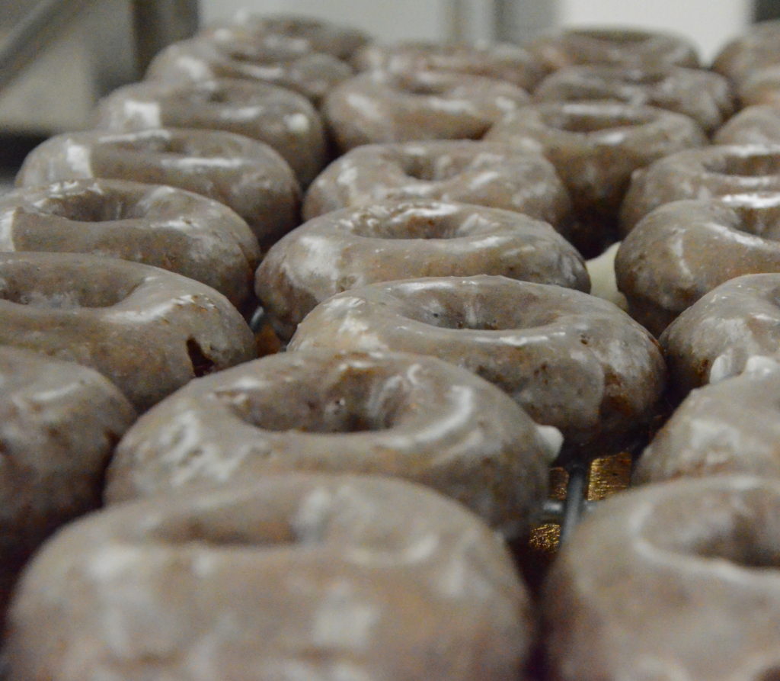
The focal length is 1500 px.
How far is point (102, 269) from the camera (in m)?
0.360
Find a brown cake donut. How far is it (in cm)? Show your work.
Position in the image: (346, 430)
Edges: (136, 424), (557, 440)
Size in pixels = √((557 - 136)² + (440 - 424)²) = 421 px
Physical size ≈ 8.0 cm
Depth = focal length × physical size / size in pixels = 1500 × 8.0 / 421 = 28.5 cm
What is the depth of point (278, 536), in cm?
24.6
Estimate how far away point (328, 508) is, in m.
0.247
